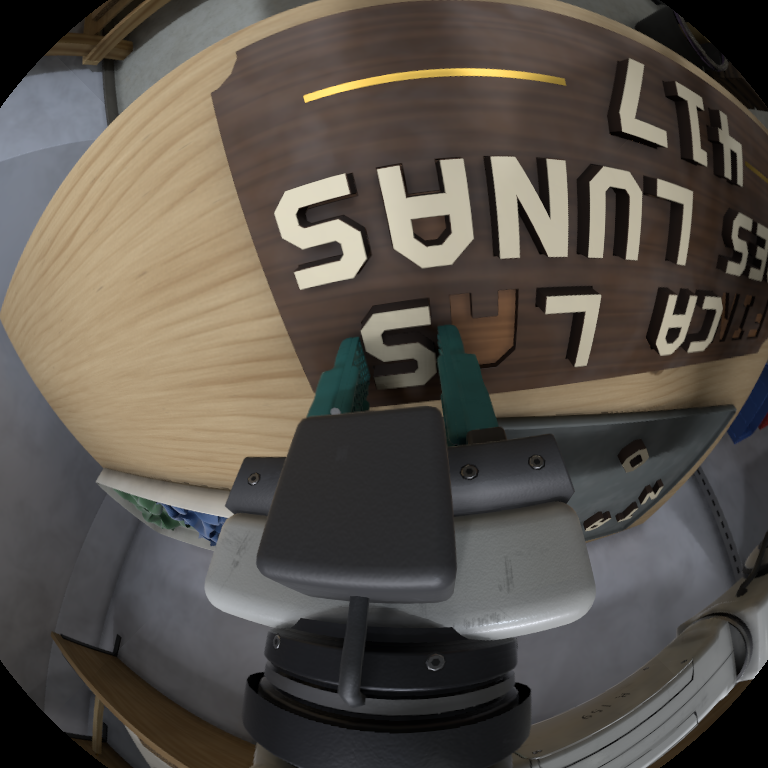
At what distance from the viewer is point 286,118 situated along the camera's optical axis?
8.2 centimetres

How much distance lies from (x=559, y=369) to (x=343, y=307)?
0.139 metres

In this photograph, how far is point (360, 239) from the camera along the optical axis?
4.44 inches

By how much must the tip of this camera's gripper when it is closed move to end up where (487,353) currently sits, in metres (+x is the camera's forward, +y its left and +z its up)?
(0.007, -0.053, 0.001)

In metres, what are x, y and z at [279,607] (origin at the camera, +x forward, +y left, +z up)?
(0.045, 0.023, -0.048)

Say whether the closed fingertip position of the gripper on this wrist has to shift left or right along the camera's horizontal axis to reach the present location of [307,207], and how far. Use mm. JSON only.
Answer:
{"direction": "left", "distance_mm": 46}

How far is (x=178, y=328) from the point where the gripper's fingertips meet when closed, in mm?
173

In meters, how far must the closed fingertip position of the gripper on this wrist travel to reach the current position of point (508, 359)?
0.065

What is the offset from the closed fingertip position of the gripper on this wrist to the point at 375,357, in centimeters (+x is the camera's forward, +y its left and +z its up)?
(0.8, 1.5, -0.2)

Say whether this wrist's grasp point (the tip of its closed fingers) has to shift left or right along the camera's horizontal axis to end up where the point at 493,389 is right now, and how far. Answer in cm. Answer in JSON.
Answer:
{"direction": "right", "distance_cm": 6.1}

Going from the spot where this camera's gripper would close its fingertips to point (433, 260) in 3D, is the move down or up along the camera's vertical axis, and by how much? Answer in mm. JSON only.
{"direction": "up", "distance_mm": 37}

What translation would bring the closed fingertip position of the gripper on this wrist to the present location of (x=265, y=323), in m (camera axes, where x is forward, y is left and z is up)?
(0.018, 0.089, 0.023)

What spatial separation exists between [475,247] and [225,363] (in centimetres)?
19.1

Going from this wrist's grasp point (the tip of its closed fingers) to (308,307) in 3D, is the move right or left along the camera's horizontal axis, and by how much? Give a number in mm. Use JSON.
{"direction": "left", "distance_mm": 50}

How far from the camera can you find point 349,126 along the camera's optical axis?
8.6cm

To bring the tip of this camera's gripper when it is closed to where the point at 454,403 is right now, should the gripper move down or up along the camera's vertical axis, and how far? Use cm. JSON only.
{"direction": "down", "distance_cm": 2.5}

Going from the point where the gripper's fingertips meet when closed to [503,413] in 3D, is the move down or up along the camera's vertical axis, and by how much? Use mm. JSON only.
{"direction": "down", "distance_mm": 41}

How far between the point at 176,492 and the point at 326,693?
457 mm

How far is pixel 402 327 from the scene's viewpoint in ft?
0.459

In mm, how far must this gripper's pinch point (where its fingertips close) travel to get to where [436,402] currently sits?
70
